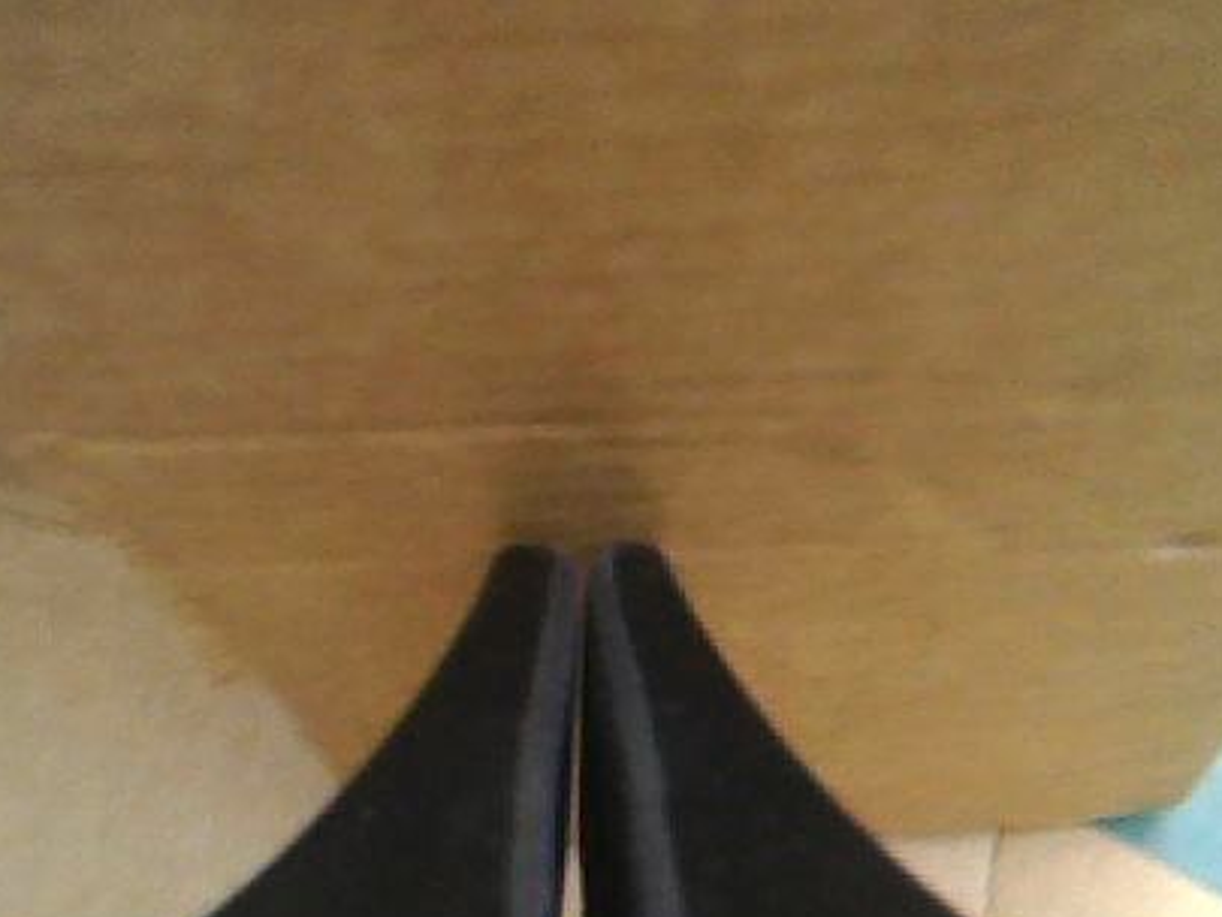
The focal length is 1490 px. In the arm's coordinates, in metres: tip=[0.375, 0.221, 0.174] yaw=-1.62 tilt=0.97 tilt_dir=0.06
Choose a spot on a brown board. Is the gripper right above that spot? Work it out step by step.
Brown board: at (595, 61)
Going straight down, the gripper lands at: (670, 894)
Gap right in the image ~ 0.008 m (measured parallel to the ground, though from here the point appears left of the landing spot)
Gap up in the image ~ 0.014 m
Image right, in the arm's axes = (cos(yaw), sin(yaw)) = (cos(-1.62), sin(-1.62)) = (-0.049, -0.999)
Image up, in the arm's axes = (-sin(yaw), cos(yaw)) = (0.999, -0.049)
Move = gap right * image right + gap up * image up = 0.008 * (-0.049, -0.999) + 0.014 * (0.999, -0.049) = (0.014, -0.009) m
New position = tip + move = (0.375, 0.221) + (0.014, -0.009) = (0.389, 0.212) m
Length of the move = sqrt(0.014**2 + (-0.009)**2) = 0.017 m
Lined up (within 0.02 m)? 0.017 < 0.02, so yes
